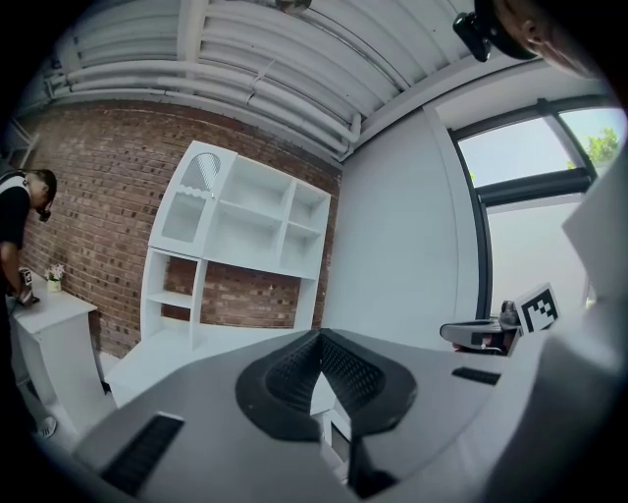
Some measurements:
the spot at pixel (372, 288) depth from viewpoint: 94 cm
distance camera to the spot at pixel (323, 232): 103 cm
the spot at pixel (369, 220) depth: 110 cm
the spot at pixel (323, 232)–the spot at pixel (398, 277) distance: 57 cm
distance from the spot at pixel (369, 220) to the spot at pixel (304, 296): 76 cm
